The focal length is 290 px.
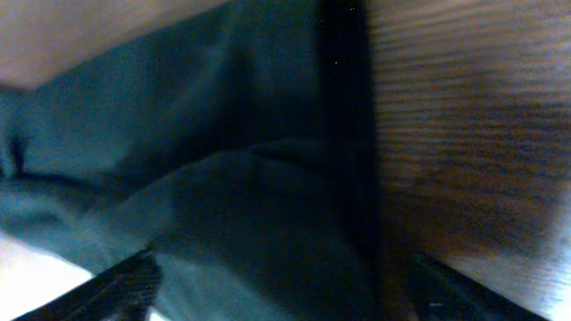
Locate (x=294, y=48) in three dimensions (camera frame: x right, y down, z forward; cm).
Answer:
(0.4, -3.3, 8.6)

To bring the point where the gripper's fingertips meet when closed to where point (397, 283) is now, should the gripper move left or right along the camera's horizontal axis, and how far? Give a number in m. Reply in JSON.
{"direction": "right", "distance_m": 0.041}

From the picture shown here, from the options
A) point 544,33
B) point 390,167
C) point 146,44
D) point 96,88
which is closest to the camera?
point 544,33

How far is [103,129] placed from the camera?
6.56 inches

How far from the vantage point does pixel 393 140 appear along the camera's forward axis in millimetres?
91

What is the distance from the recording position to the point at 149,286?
89mm

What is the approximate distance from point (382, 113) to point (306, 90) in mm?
25

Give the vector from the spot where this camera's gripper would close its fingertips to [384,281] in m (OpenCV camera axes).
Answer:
(0.037, 0.010, 0.011)

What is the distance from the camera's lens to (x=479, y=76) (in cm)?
7.4

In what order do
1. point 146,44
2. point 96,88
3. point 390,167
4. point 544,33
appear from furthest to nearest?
point 96,88
point 146,44
point 390,167
point 544,33

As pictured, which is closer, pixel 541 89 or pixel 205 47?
pixel 541 89

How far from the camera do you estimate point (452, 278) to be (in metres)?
0.072

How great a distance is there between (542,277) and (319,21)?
0.307 ft

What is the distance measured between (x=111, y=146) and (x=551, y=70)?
188mm

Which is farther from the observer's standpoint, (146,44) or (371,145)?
(146,44)

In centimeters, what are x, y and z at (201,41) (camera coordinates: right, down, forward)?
(-3.1, -4.4, 10.9)

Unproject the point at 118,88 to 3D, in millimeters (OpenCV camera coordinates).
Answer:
(-86, -37, 151)

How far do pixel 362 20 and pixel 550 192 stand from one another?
0.068 metres

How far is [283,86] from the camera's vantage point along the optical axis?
0.091 meters

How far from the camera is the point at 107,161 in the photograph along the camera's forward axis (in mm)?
172

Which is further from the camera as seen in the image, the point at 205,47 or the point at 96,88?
the point at 96,88

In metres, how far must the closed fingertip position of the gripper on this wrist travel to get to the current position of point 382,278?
0.039

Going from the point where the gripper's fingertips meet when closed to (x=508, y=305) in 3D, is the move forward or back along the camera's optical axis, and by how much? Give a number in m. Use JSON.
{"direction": "back", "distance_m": 0.035}

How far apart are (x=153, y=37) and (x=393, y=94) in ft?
0.358

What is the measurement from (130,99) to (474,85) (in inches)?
5.70

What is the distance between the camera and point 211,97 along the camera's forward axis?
0.357ft

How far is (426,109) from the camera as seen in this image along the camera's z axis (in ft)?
0.273
